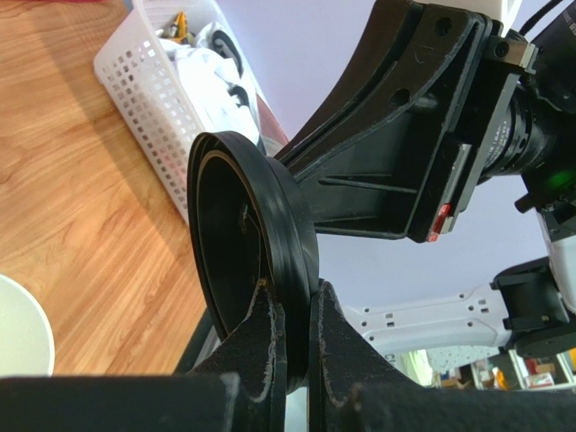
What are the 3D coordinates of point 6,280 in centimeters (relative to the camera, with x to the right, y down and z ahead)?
(-15.4, 3.5, 25.0)

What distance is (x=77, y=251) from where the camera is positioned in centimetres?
42.5

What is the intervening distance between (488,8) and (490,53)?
24mm

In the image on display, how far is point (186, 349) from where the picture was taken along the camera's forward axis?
520mm

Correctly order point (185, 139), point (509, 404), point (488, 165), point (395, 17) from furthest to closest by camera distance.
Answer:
1. point (185, 139)
2. point (488, 165)
3. point (395, 17)
4. point (509, 404)

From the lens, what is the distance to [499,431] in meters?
0.030

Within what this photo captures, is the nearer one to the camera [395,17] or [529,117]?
[395,17]

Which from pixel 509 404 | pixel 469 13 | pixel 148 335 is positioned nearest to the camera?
pixel 509 404

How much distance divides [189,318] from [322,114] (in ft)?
1.325

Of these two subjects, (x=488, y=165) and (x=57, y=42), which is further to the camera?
(x=57, y=42)

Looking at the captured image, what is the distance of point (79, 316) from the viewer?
0.402 m

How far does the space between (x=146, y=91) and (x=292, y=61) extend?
0.284 m

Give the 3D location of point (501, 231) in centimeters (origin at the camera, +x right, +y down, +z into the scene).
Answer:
(36.9, 2.7, 77.1)

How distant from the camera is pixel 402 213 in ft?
0.696

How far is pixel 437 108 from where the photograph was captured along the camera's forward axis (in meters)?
0.195

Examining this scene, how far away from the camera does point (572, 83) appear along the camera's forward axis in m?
0.229

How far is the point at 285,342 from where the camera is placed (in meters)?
0.092

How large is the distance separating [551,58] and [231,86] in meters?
0.477

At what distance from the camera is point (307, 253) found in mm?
126

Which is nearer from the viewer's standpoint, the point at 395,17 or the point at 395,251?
the point at 395,17

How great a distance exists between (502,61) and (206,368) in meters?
0.174

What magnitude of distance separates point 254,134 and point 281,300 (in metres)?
0.551

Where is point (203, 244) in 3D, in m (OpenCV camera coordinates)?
(-0.035, 0.012, 0.187)
